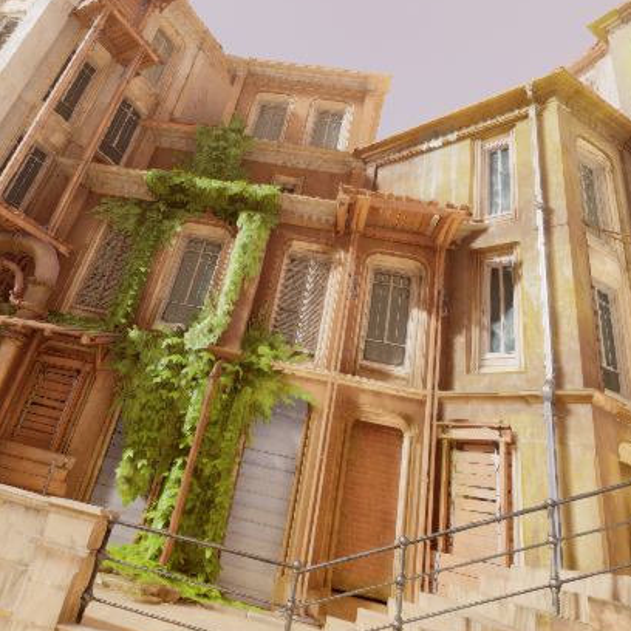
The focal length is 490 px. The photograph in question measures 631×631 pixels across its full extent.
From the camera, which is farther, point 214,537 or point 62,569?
point 214,537

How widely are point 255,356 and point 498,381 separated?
530cm

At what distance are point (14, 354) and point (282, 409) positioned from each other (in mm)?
6145

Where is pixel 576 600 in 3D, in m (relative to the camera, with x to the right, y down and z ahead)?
(2.50, 2.72, 5.52)

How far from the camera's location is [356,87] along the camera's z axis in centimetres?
1830

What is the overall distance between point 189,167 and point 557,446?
44.5 ft

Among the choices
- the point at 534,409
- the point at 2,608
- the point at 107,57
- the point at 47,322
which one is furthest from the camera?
the point at 107,57

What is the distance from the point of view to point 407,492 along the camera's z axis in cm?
1116

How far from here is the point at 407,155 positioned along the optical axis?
51.1ft

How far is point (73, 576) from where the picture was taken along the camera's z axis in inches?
210

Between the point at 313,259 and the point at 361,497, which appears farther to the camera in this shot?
the point at 313,259

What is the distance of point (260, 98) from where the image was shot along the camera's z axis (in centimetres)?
1835

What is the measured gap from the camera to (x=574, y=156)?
41.9ft

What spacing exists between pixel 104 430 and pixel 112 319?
257 centimetres

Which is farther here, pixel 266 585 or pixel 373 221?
pixel 373 221

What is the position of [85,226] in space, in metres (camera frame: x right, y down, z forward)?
(-6.41, -2.50, 13.02)

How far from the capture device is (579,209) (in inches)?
469

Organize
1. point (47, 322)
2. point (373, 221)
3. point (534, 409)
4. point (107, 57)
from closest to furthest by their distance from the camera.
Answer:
point (534, 409) < point (47, 322) < point (373, 221) < point (107, 57)

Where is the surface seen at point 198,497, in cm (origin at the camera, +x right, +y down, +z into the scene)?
(-242, 361, 1045)

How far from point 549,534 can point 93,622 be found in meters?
5.17

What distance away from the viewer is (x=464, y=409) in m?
11.2

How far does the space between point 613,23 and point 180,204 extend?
15603mm

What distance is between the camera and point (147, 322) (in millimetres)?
12286
